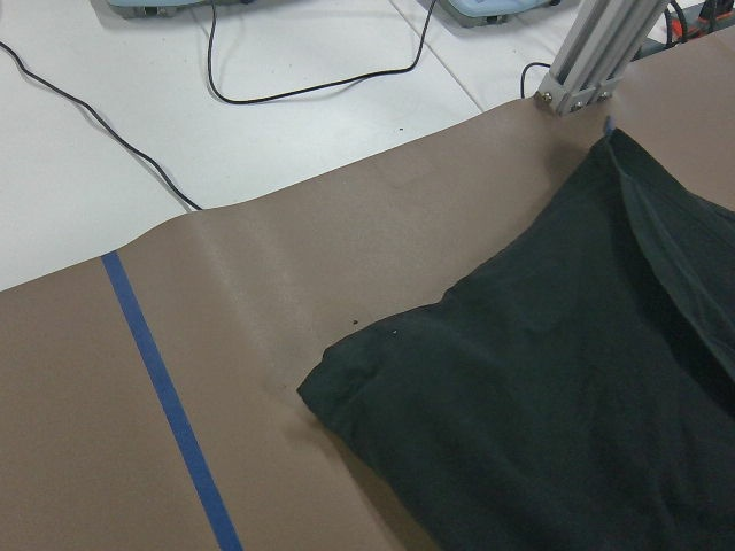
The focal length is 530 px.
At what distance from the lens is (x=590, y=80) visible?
1.416 feet

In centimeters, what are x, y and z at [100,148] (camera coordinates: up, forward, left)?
(12.5, 51.1, 25.6)

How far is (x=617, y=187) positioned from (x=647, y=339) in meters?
0.128

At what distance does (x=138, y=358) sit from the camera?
319mm

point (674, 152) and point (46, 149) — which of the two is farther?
point (46, 149)

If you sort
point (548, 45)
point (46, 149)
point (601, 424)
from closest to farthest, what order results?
1. point (601, 424)
2. point (46, 149)
3. point (548, 45)

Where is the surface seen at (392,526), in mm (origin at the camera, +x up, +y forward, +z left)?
(-136, 293, -13)

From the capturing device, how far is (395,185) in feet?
1.318

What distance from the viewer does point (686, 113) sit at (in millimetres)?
479

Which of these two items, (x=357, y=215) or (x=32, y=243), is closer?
(x=357, y=215)

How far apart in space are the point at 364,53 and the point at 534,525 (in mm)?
523

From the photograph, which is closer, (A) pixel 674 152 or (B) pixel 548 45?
(A) pixel 674 152

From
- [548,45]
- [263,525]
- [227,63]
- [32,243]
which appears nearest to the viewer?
[263,525]

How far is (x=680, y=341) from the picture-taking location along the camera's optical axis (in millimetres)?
367

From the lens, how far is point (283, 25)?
627 millimetres

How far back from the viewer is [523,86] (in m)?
0.599

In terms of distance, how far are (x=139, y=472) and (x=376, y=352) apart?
147 millimetres

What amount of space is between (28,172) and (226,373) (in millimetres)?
322

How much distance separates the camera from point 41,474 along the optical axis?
284mm

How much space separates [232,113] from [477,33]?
0.323 metres

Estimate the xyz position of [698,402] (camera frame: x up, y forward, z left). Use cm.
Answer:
(-8.0, 34.3, -21.3)

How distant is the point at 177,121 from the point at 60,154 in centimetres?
11.3

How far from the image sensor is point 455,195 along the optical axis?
15.93 inches
